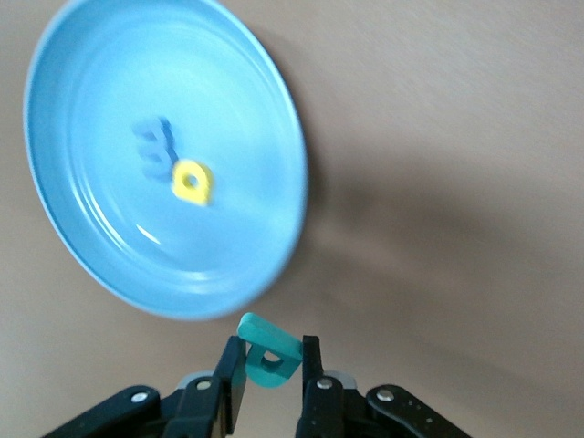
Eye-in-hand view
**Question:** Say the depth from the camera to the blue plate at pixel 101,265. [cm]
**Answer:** 25.2

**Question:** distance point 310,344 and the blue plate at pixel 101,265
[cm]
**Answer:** 17.8

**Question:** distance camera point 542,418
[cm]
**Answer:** 20.2

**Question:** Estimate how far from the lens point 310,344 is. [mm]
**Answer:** 150

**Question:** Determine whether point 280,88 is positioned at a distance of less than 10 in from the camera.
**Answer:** Yes

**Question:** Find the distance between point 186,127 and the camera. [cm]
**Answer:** 21.5

